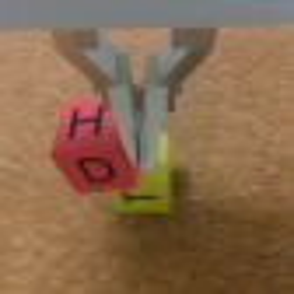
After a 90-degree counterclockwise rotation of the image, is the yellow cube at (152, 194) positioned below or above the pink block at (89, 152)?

above

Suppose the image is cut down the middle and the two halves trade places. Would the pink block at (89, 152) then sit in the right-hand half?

yes

